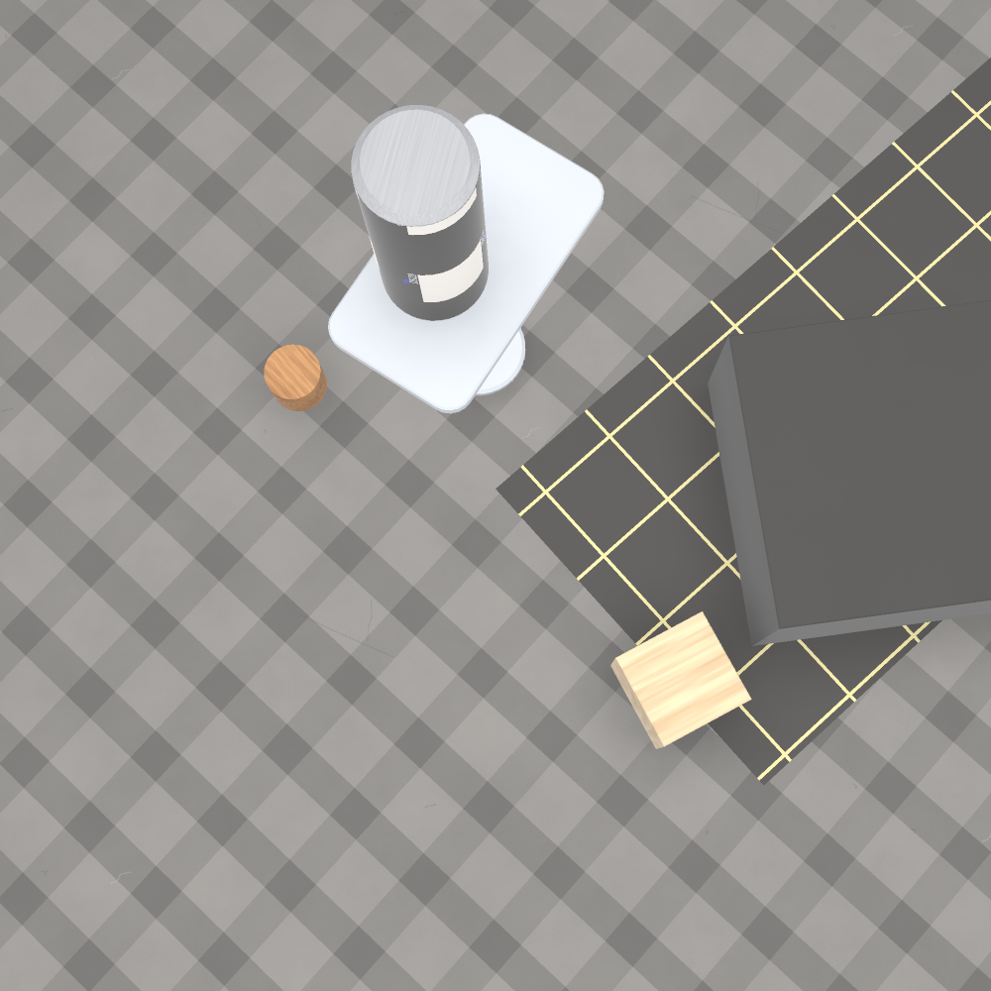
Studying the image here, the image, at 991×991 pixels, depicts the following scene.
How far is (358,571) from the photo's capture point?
0.869 metres

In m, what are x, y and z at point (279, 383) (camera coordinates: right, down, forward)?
(-0.126, -0.066, 0.863)

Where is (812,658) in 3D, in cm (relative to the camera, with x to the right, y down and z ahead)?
(18.3, 9.4, 85.2)

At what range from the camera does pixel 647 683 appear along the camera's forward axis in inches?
31.43

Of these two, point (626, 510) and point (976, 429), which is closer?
point (976, 429)

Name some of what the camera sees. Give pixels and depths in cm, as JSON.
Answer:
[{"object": "cylinder", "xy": [295, 378], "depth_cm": 86.3}, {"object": "cube", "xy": [680, 680], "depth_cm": 79.8}]

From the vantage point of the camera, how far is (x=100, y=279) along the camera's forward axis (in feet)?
2.977

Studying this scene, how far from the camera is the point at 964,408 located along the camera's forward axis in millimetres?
779

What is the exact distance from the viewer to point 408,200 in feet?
1.968

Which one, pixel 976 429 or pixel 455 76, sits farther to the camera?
pixel 455 76

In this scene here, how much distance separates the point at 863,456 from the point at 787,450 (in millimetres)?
40

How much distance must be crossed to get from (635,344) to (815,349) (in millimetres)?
136

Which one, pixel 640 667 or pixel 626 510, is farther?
pixel 626 510

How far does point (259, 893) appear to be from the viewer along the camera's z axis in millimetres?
835

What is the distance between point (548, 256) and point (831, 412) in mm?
175

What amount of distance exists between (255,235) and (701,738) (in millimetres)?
406

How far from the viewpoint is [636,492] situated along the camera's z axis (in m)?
0.874

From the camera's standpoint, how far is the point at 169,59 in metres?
0.934
